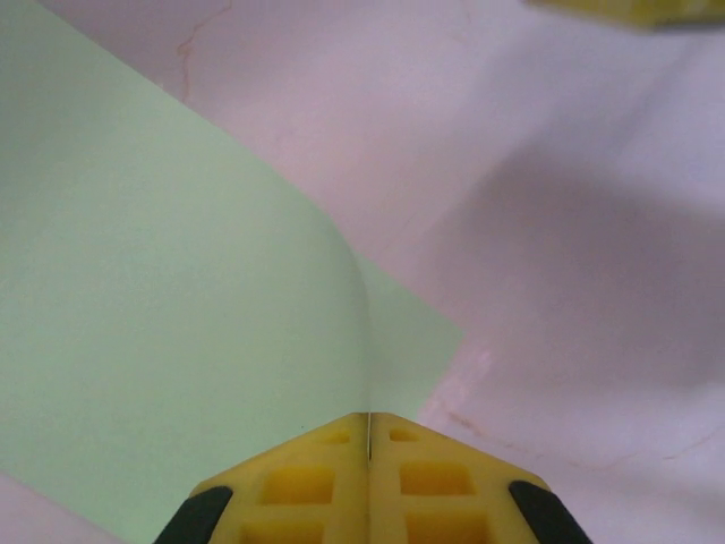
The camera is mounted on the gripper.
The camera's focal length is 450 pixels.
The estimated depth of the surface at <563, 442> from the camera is 15 cm.
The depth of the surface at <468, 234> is 16 cm.
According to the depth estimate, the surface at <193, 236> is 13 cm from the camera.
